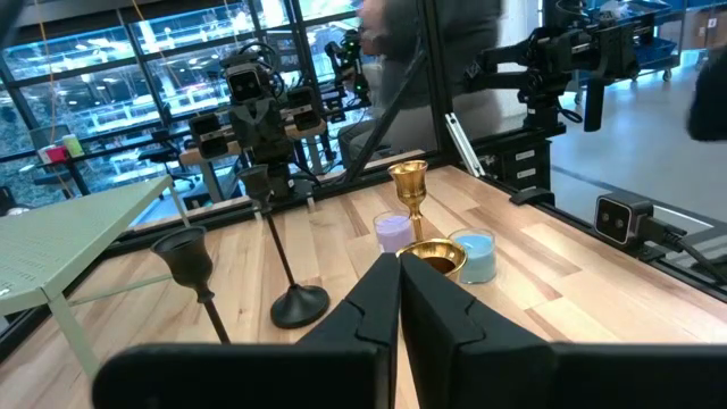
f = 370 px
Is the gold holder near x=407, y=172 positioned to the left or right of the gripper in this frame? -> right
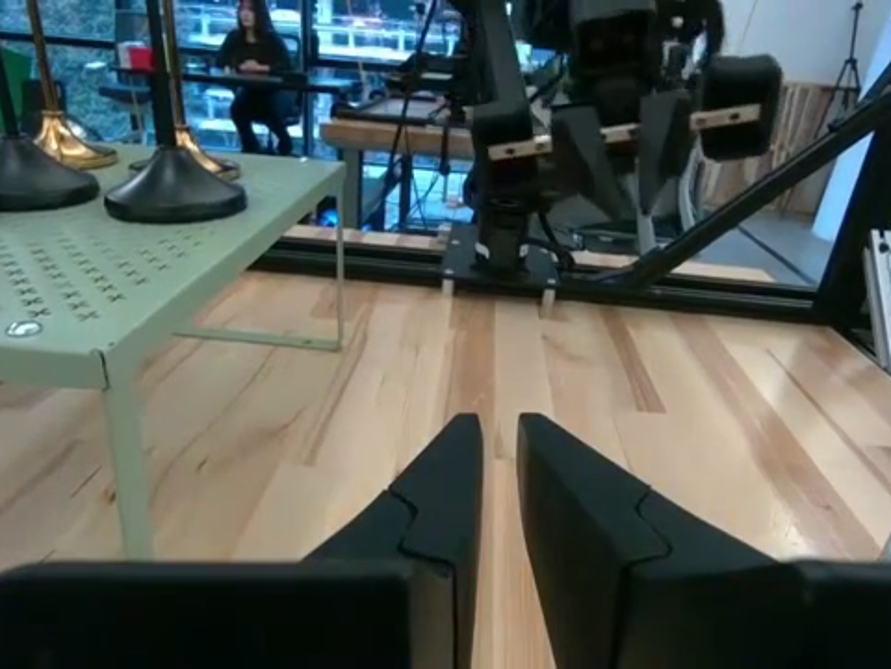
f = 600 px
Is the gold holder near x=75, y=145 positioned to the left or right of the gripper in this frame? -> left
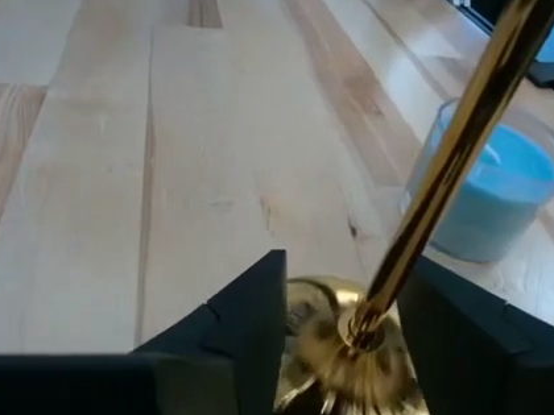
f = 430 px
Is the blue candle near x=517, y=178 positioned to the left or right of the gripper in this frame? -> right
